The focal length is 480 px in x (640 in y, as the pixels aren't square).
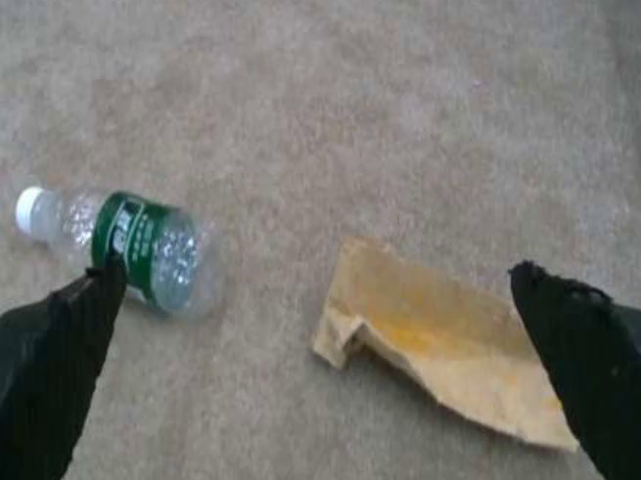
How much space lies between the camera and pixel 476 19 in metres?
0.661

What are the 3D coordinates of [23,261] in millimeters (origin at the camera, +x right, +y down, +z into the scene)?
(-250, 13, 381)

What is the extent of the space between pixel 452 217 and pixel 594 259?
0.124 m

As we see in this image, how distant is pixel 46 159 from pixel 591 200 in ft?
1.736

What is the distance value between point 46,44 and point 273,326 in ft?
1.356

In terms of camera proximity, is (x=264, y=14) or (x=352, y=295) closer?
(x=352, y=295)

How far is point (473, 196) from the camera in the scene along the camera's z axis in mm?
470

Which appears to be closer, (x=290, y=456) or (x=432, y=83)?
(x=290, y=456)

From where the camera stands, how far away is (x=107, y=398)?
0.323 metres

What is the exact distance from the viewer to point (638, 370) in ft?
0.283

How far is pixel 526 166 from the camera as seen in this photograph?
500 millimetres

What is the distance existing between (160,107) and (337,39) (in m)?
0.230

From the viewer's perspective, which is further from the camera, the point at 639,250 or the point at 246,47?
the point at 246,47

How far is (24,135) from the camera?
1.524ft

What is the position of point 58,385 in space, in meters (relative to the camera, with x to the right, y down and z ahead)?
(-0.050, 0.021, 0.086)

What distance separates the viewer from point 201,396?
13.04 inches

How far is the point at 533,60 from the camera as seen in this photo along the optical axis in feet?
2.013
